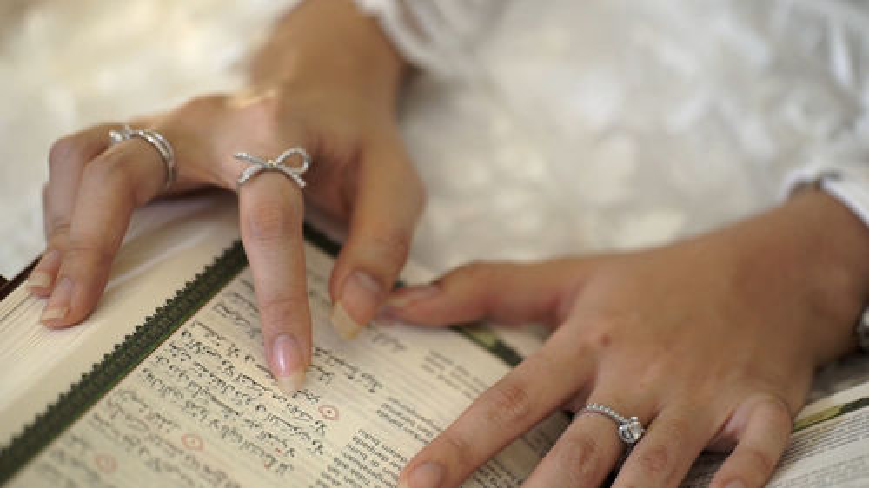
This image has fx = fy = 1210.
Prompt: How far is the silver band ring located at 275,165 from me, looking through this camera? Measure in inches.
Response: 13.9in

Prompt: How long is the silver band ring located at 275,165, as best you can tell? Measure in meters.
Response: 0.021m

